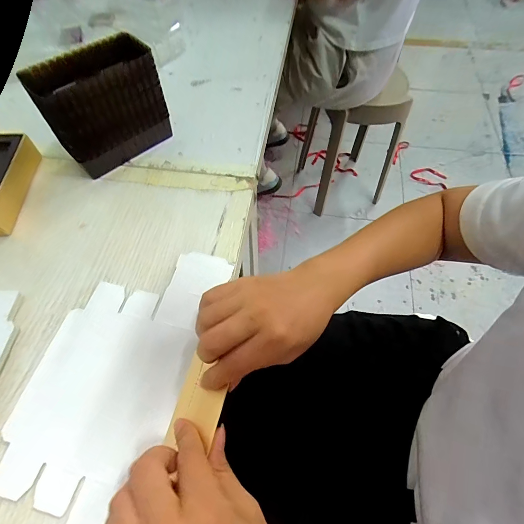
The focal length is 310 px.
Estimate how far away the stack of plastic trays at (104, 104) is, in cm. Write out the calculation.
Opposite edges: (76, 48), (137, 156)
Physical size ≈ 13.1 cm
Size in the image = √((137 - 76)² + (156 - 48)²) = 124 px
Depth = focal length · physical size / size in the image = 310 · 13.1 / 124 = 32.8 cm
